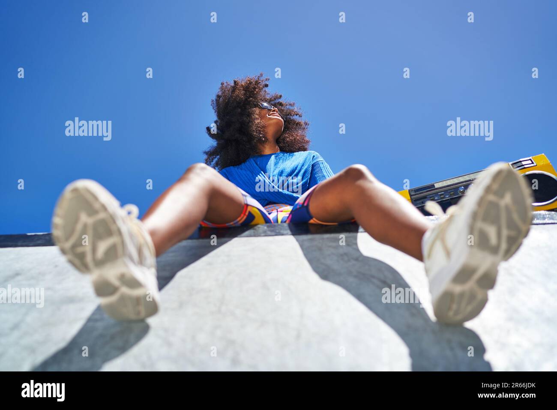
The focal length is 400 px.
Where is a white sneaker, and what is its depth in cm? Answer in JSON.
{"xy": [475, 241], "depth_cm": 60.6}
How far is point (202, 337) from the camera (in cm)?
68.3
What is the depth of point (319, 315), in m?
0.725
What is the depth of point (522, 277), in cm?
89.1
